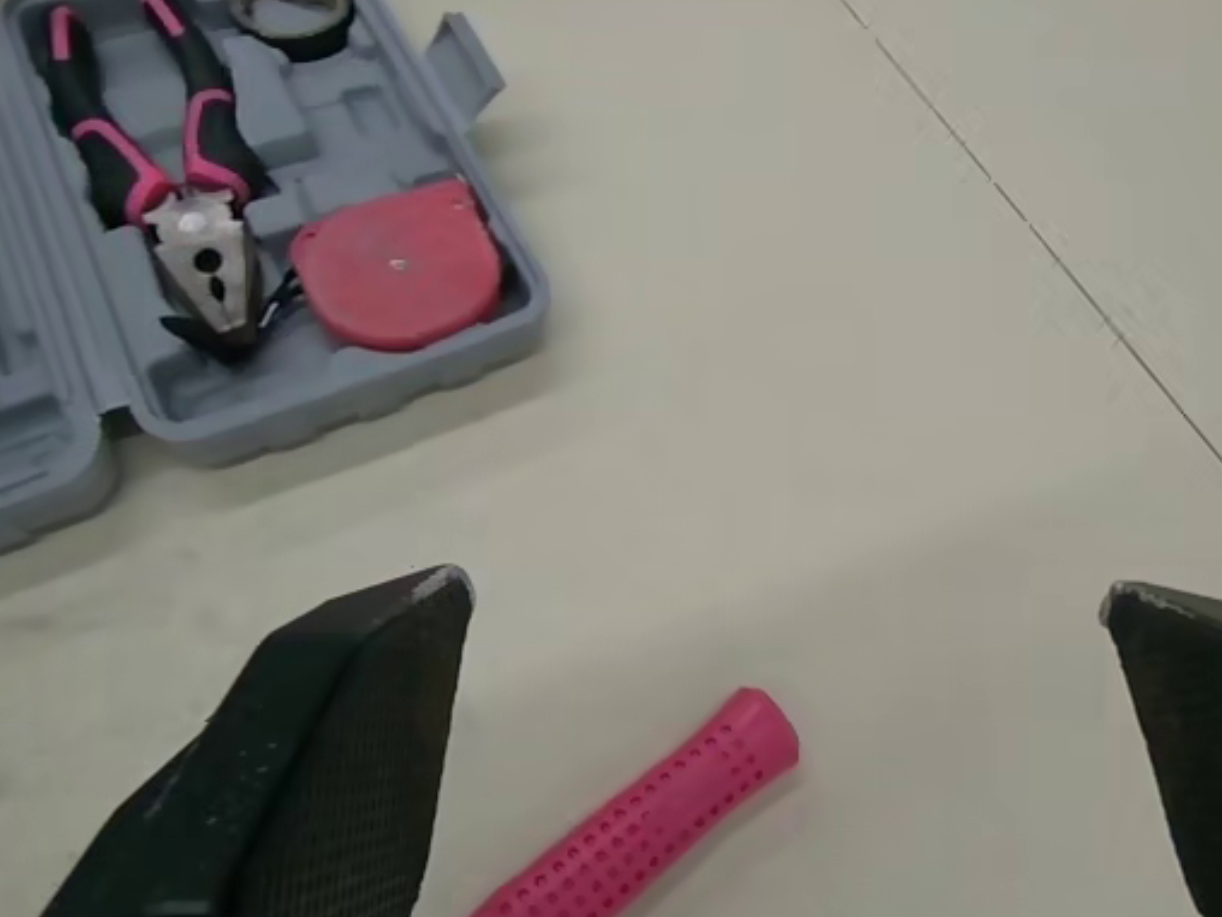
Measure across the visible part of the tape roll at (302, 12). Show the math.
Physical span ≈ 4.3 cm
Opposite edges: (232, 12), (354, 12)
Apparent span = 354 - 232 = 122 px
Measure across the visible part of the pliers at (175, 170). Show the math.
Physical span ≈ 4.8 cm
Opposite edges: (96, 206), (243, 140)
Apparent span = √((243 - 96)² + (206 - 140)²) = 161 px
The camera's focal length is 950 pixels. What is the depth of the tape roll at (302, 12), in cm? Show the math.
Depth = focal length × physical span / apparent span = 950 × 4.3 / 122 = 33.5 cm
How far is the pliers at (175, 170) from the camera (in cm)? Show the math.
Depth = focal length × physical span / apparent span = 950 × 4.8 / 161 = 28.3 cm
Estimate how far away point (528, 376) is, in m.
0.288
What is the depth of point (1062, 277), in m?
0.334
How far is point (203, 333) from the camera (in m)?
0.260
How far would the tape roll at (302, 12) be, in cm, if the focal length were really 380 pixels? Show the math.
Depth = focal length × physical span / apparent span = 380 × 4.3 / 122 = 13.4 cm
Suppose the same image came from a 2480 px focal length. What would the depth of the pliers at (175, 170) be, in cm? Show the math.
Depth = focal length × physical span / apparent span = 2480 × 4.8 / 161 = 73.9 cm
